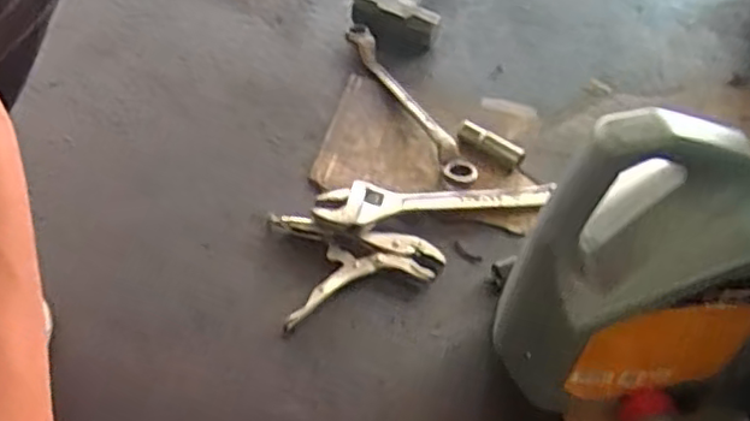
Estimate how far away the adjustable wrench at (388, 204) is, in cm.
76.9
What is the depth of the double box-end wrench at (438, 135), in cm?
88.3
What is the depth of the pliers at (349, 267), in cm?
72.6
